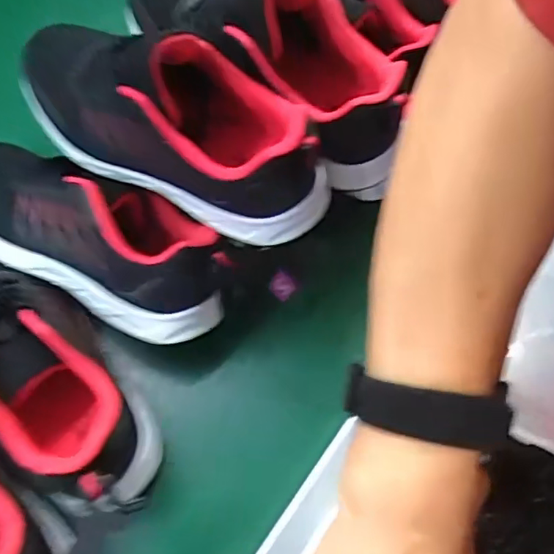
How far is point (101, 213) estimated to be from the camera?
39.5 cm

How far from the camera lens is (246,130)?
0.40 m

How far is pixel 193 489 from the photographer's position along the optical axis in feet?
1.42

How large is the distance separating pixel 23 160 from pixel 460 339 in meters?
0.39

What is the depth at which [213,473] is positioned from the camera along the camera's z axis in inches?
17.23

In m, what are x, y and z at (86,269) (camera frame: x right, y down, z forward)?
(-0.143, -0.006, 0.415)

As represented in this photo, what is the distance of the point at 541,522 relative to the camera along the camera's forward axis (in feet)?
0.90

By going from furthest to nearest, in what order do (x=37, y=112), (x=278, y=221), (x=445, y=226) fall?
(x=37, y=112) → (x=278, y=221) → (x=445, y=226)

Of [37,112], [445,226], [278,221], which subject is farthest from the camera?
[37,112]

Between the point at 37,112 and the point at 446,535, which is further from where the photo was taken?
the point at 37,112

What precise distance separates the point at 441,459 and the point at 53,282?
1.087 feet

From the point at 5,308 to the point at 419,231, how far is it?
316mm

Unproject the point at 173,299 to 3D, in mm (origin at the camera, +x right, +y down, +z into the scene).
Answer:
(-76, 16, 406)

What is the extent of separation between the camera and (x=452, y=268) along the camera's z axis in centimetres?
20.6

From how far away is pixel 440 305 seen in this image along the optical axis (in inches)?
8.25

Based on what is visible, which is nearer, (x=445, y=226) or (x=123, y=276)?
(x=445, y=226)

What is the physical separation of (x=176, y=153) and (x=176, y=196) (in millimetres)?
49

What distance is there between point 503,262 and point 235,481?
1.008 ft

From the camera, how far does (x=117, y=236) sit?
391 mm

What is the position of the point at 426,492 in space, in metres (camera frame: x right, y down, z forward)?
(0.057, 0.081, 0.210)

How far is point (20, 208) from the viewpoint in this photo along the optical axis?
0.43m

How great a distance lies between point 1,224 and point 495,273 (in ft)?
1.25
